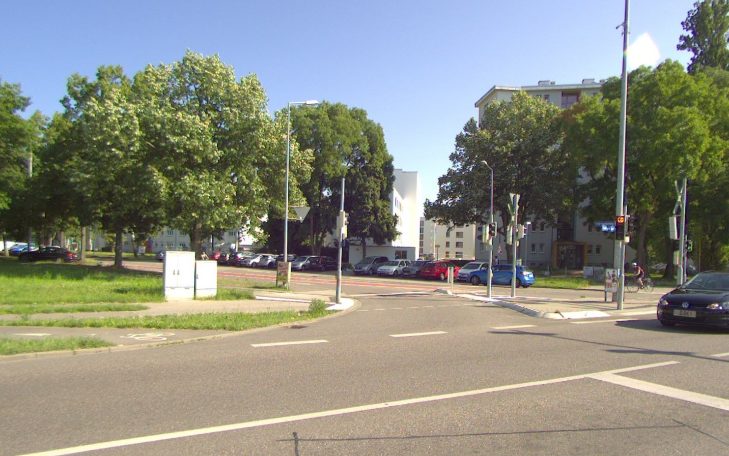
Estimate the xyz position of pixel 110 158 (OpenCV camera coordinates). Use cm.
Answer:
(-1256, -330, 2354)

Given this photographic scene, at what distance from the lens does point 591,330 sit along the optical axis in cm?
1050

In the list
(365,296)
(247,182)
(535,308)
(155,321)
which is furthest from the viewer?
(247,182)

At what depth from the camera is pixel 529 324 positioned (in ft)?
37.0

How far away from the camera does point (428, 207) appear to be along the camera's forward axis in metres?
52.9

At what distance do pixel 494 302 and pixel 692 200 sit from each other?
41.9 meters

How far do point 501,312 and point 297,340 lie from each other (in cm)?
735

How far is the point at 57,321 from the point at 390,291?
17609mm

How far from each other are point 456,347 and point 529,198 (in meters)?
46.4

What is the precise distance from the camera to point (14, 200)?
35927 millimetres

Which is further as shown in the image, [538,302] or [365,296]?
[365,296]

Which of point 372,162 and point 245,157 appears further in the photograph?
point 372,162

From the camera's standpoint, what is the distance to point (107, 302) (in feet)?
43.3

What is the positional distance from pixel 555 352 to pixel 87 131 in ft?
73.0

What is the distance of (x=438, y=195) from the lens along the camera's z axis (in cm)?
5240

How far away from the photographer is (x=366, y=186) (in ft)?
215

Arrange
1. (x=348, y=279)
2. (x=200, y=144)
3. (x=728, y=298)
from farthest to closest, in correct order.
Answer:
1. (x=348, y=279)
2. (x=200, y=144)
3. (x=728, y=298)

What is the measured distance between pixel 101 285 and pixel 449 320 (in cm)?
1225

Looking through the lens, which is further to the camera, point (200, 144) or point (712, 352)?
point (200, 144)

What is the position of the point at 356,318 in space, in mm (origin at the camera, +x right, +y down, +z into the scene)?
(-204, 2112, 11625)

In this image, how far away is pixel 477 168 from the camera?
160ft

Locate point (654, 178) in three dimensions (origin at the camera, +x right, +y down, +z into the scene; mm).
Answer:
(23269, -3725, 40387)

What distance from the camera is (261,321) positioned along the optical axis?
10.5 metres
